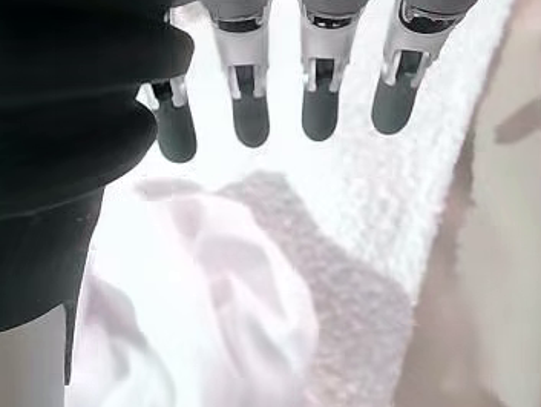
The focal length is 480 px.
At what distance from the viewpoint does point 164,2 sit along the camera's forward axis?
63 millimetres

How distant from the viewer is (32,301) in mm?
66

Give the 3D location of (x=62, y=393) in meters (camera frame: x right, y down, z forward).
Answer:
(-0.034, 0.031, 0.079)

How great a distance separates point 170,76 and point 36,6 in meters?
0.021

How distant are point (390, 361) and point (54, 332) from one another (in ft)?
0.549

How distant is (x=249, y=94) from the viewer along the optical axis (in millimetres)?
168

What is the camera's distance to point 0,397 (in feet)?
0.224

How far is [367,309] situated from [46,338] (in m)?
0.168

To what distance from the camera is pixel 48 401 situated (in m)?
0.075

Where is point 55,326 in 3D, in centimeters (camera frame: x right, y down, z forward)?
(-3.2, 1.8, 7.2)

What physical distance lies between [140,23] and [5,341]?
0.151 ft

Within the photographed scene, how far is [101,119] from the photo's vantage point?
6.3 cm

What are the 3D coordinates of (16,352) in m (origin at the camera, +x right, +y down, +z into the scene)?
(-0.036, 0.021, 0.067)

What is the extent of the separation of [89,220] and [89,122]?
0.016 meters

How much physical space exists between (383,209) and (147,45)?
19.2 cm

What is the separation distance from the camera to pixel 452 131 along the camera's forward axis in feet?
0.823

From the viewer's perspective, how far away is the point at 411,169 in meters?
0.245

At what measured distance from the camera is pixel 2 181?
0.054 meters
